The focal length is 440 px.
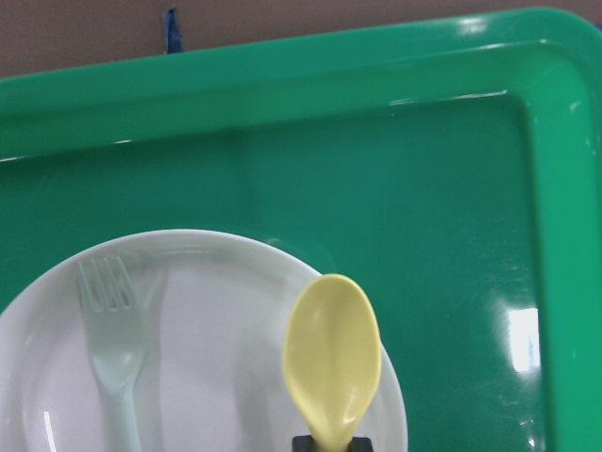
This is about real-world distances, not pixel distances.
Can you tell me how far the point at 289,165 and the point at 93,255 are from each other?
90mm

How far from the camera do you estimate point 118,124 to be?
7.22 inches

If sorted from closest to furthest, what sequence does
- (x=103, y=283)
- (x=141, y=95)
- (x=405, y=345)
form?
(x=141, y=95)
(x=103, y=283)
(x=405, y=345)

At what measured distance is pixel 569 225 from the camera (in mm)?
191

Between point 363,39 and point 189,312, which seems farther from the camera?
point 189,312

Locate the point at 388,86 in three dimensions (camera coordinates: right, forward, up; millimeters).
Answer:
(37, 184, 60)

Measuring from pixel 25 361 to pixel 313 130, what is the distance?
161 mm

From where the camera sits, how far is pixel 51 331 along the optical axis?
0.19m

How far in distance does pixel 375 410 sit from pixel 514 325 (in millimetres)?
77

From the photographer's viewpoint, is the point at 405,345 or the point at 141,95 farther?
the point at 405,345

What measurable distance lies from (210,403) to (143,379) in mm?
31

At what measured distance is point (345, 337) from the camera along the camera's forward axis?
0.15 metres

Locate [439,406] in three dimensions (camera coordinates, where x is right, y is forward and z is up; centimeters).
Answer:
(6.6, 20.6, -8.4)

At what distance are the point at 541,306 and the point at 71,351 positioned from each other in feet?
0.70

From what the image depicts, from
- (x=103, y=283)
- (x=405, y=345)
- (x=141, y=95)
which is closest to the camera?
(x=141, y=95)

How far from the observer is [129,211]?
196 millimetres

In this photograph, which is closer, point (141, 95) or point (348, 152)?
point (141, 95)

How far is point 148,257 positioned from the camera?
0.19 m

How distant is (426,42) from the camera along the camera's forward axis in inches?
6.45

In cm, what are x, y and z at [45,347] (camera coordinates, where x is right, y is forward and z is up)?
(-11.2, 19.1, -5.3)

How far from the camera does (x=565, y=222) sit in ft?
0.63

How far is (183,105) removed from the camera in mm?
176

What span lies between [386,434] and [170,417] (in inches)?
3.78
